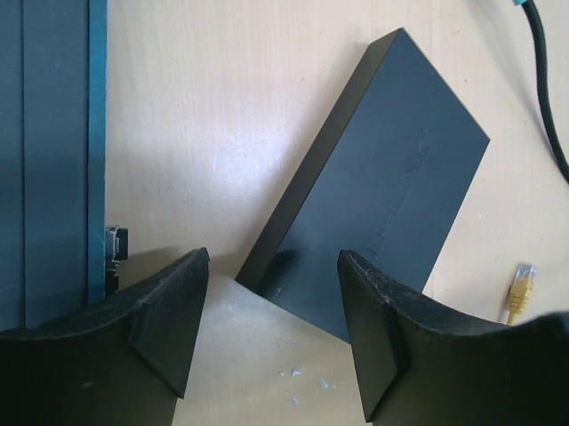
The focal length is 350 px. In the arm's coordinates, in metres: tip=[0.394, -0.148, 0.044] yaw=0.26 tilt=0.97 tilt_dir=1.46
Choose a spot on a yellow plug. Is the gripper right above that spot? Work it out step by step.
Yellow plug: at (520, 290)
Where the gripper would land: (263, 253)
Error right in the picture: about 0.237 m
Error up in the picture: about -0.046 m
Picture right, in the arm's axes = (cos(yaw), sin(yaw)) = (cos(0.26), sin(0.26)) = (0.966, 0.257)
Picture up, in the arm's axes = (-sin(yaw), cos(yaw)) = (-0.257, 0.966)
Move = error right * picture right + error up * picture up = 0.237 * (0.966, 0.257) + (-0.046) * (-0.257, 0.966) = (0.241, 0.016) m
New position = tip + move = (0.394, -0.148) + (0.241, 0.016) = (0.635, -0.132) m
Length of the move = sqrt(0.241^2 + 0.016^2) = 0.242 m
Lined up (within 0.02 m)? 0.242 >= 0.02, so no
